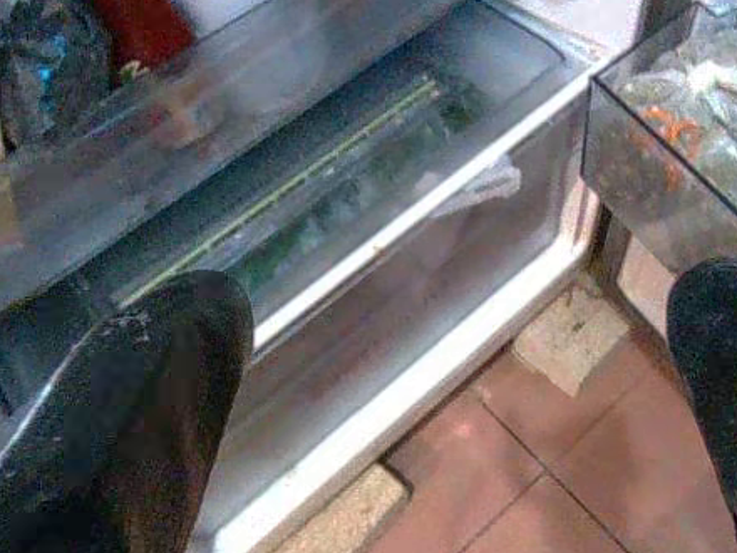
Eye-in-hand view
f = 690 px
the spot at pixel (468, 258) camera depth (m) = 0.59
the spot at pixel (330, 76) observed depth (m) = 0.50
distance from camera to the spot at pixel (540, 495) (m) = 0.73
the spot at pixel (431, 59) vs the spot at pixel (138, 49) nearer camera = spot at pixel (138, 49)
